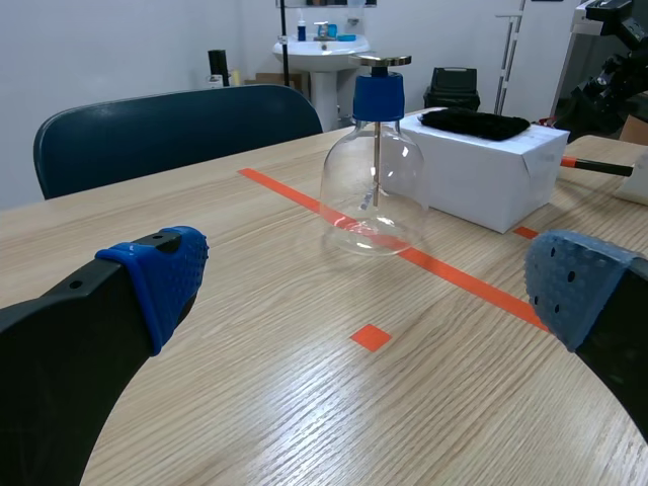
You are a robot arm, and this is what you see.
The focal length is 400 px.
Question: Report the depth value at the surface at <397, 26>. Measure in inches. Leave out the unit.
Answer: 91.6

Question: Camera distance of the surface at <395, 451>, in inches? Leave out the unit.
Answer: 7.5

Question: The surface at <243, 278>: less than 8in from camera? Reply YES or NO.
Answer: NO

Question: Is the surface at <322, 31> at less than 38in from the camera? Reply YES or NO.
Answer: NO

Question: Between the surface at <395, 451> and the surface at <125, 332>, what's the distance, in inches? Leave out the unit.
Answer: 6.0

